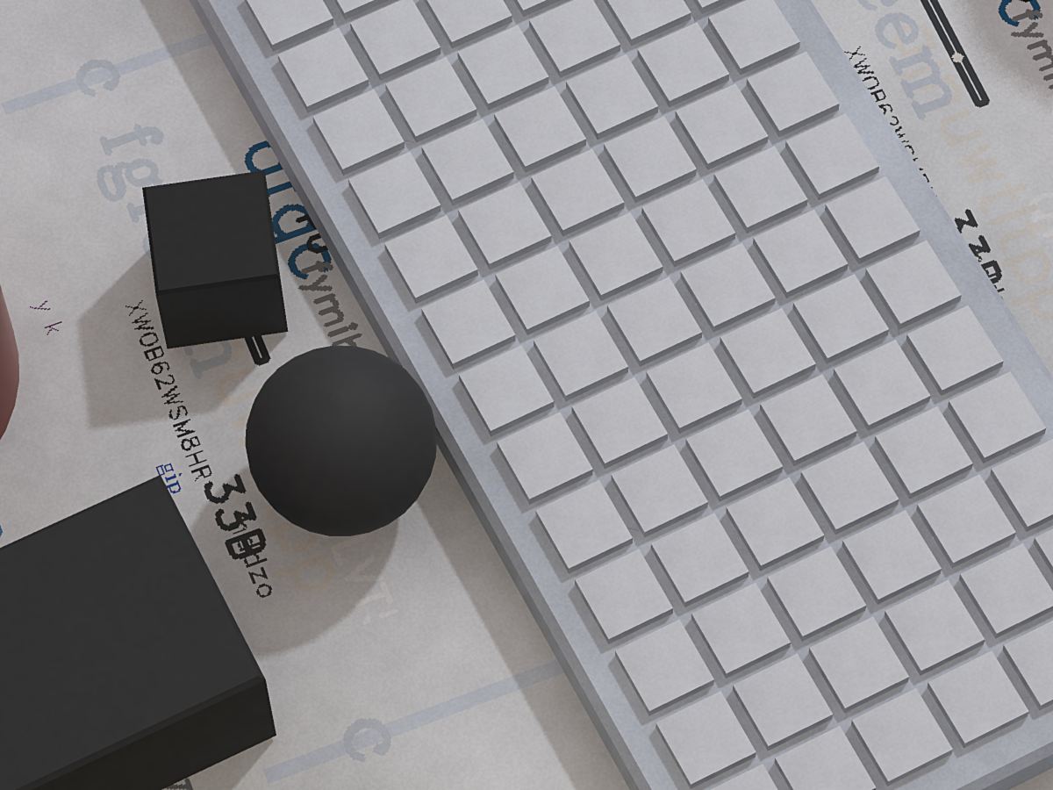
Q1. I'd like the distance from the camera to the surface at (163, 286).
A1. Around 88cm.

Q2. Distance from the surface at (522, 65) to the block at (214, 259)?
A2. Around 9cm.

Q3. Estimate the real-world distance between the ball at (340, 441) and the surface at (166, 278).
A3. Around 6cm.

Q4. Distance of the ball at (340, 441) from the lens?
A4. Around 85cm.

